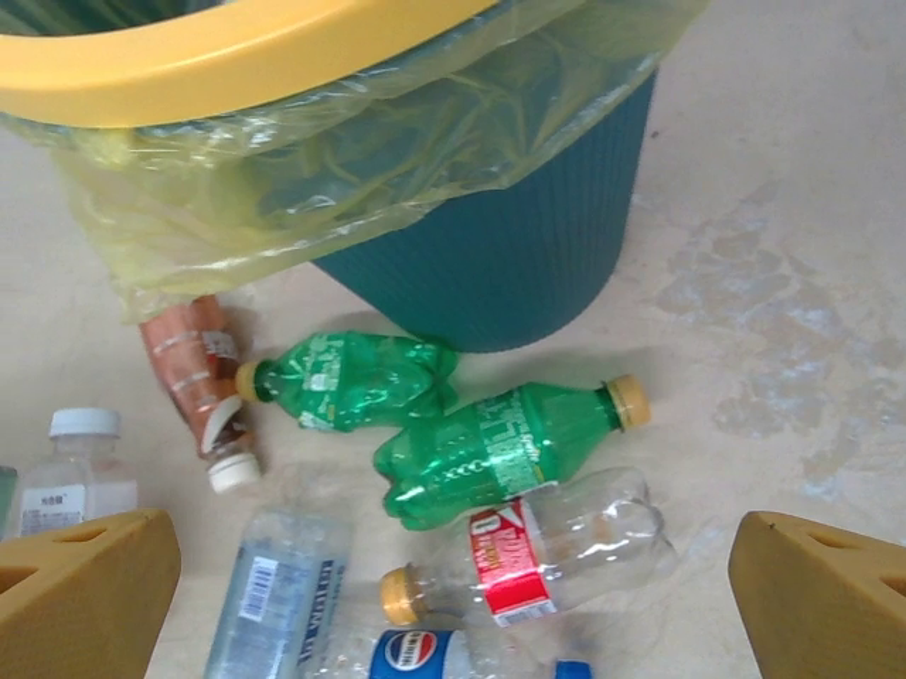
If the robot pushed the green bottle located at (520,439) sideways toward the white cap located at (74,420), would it push to the left or right, as seen by the camera?
(A) left (B) right
Answer: A
Should a planner that only sees the right half of the picture be able to grasp the white cap located at (74,420)?
(A) no (B) yes
Answer: A
